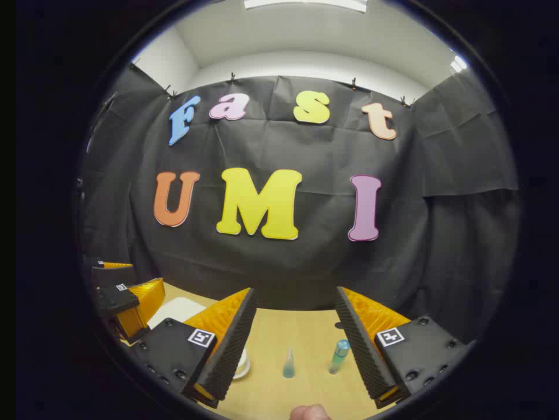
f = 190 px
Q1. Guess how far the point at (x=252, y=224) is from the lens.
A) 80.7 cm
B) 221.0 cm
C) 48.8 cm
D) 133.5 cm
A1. A) 80.7 cm

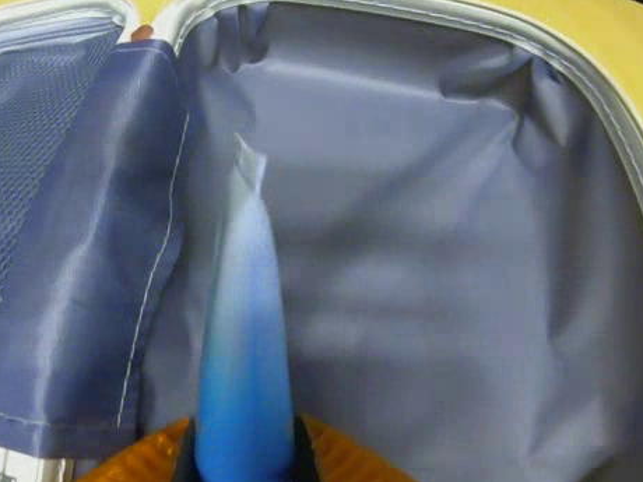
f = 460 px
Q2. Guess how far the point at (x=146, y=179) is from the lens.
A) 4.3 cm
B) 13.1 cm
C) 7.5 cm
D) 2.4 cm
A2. B) 13.1 cm

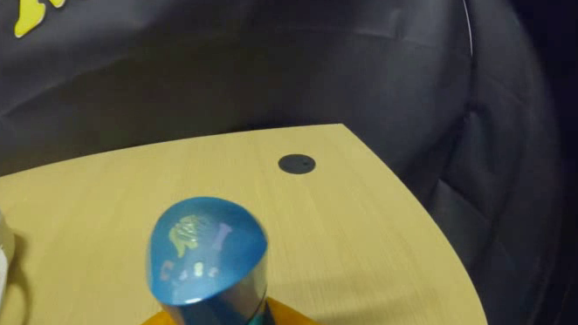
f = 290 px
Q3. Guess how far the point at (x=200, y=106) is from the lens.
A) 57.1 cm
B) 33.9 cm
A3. A) 57.1 cm

